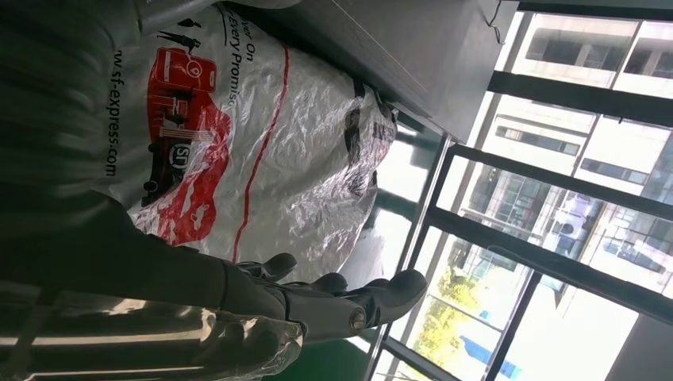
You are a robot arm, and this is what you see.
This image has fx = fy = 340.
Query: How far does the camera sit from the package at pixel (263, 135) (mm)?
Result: around 277 millimetres
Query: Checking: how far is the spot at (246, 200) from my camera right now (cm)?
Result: around 29.2 centimetres
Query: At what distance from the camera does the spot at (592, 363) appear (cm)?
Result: around 237.8 centimetres
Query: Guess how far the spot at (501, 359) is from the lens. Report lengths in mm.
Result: around 2759 millimetres
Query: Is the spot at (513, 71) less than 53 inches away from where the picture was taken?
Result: nope
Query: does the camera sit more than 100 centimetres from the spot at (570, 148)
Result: yep
